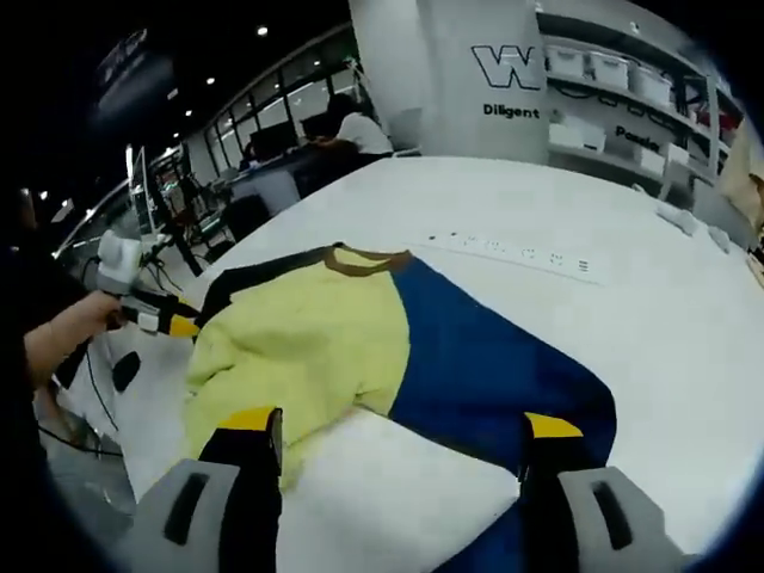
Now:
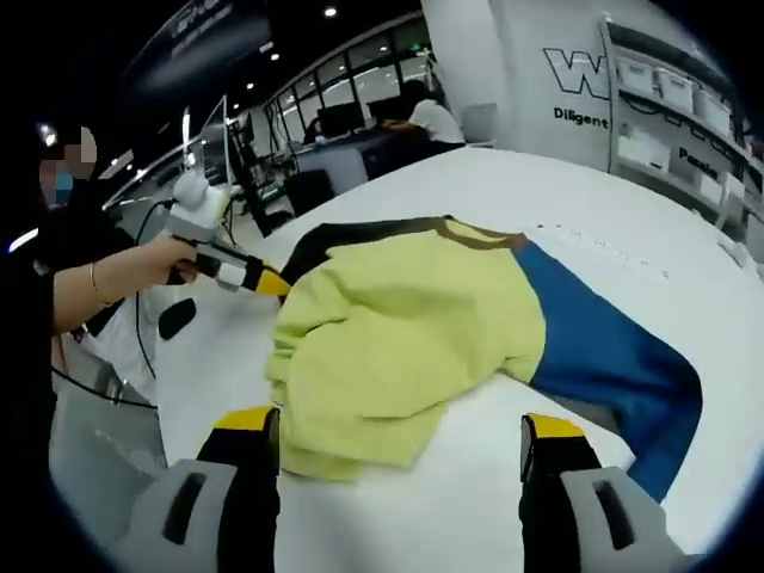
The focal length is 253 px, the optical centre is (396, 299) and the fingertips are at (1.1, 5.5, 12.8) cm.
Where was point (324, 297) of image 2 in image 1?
[217, 347]
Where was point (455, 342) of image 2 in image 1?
[320, 379]
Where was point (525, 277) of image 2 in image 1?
[401, 301]
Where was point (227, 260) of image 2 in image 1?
[144, 310]
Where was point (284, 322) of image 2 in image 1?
[190, 372]
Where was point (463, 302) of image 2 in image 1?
[333, 338]
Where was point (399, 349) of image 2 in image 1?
[274, 389]
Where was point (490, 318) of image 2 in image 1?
[355, 351]
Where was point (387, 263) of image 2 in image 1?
[270, 306]
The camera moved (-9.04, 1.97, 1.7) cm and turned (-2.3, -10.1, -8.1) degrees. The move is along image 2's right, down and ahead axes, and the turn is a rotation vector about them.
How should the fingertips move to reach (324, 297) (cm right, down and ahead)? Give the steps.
Match in image 1: (217, 347)
Lens distortion: too large to triangulate
Estimated depth ≈ 24.5 cm
Right of the camera ≈ -7.2 cm
Down from the camera ≈ -0.1 cm
From the fingertips = (right, down, depth) - fingertips = (-7.2, -0.1, 24.5) - (1.1, 5.5, 12.8) = (-8.3, -5.6, 11.7) cm
Between the fingers? no
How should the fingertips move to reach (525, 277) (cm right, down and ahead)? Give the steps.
Match in image 1: (401, 301)
Lens distortion: too large to triangulate
Estimated depth ≈ 25.7 cm
Right of the camera ≈ 14.5 cm
Down from the camera ≈ -2.4 cm
From the fingertips = (right, down, depth) - fingertips = (14.5, -2.4, 25.7) - (1.1, 5.5, 12.8) = (13.4, -7.9, 12.9) cm
Between the fingers? no
